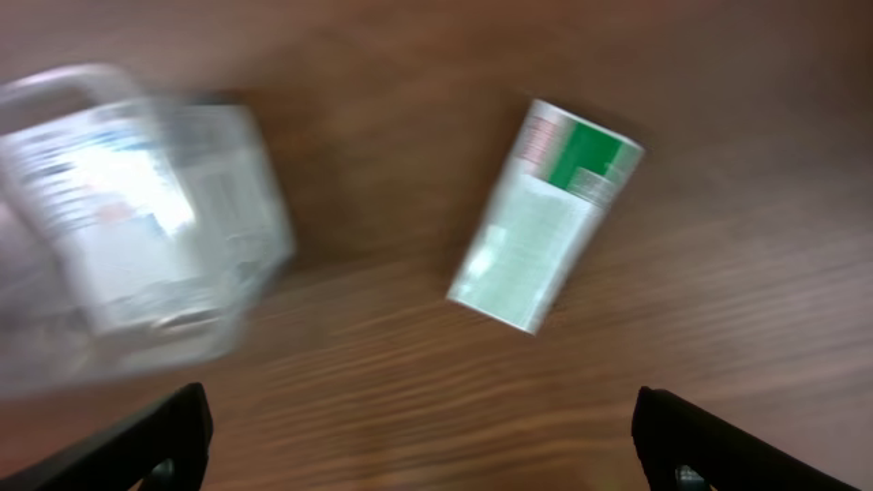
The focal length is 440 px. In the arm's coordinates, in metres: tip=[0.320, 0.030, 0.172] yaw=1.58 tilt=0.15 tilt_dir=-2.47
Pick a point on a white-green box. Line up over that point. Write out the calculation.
White-green box: pixel (570, 162)
Spot straight below the gripper: (462, 210)
Gap right in the image ≈ 0.056 m
Gap up in the image ≈ 0.033 m
Image right, in the arm's axes = (cos(yaw), sin(yaw)) = (cos(1.58), sin(1.58)) = (-0.009, 1.000)
Image up, in the arm's axes = (-sin(yaw), cos(yaw)) = (-1.000, -0.009)
Move = gap right × image right + gap up × image up = 0.056 × (-0.009, 1.000) + 0.033 × (-1.000, -0.009) = (-0.034, 0.056) m
Goal = tip + move = (0.320, 0.030) + (-0.034, 0.056) = (0.286, 0.086) m
Distance to move = √((-0.034)² + 0.056²) = 0.066 m
Already lined up (within 0.02 m)? 0.066 ≥ 0.02, so no
